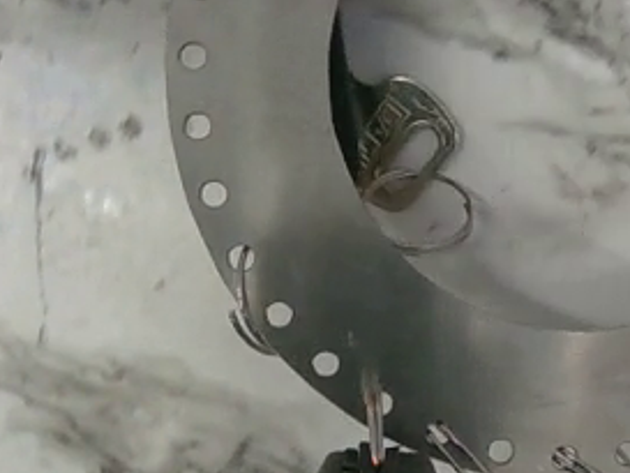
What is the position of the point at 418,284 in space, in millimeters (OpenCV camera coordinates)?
(18, 8, 155)

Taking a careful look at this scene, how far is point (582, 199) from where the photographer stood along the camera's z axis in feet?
0.590

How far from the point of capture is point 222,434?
208 mm

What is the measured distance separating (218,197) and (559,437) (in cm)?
7.1

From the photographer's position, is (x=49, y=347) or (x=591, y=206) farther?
(x=49, y=347)

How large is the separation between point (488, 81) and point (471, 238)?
0.031 metres

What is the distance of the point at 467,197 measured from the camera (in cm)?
18.5

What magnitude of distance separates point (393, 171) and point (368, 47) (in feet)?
0.081

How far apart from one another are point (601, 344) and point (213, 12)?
0.086 metres

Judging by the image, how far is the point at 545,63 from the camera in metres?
0.177

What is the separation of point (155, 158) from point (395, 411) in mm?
80

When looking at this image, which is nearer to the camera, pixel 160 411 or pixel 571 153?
pixel 571 153

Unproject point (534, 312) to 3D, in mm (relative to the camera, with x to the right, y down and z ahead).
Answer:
(46, 16, 186)

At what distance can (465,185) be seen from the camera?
18.5 centimetres

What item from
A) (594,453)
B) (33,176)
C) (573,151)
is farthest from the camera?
(33,176)

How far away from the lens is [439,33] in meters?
0.181

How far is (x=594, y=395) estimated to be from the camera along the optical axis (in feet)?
0.496

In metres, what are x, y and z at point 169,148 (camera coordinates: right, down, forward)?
(-0.030, -0.018, 0.198)

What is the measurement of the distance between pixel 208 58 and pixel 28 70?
0.202ft

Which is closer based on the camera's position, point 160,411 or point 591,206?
point 591,206

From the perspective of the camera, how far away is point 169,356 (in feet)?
0.681

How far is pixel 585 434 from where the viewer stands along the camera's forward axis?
0.151 meters

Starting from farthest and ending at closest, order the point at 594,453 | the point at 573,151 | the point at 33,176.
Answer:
the point at 33,176 > the point at 573,151 > the point at 594,453
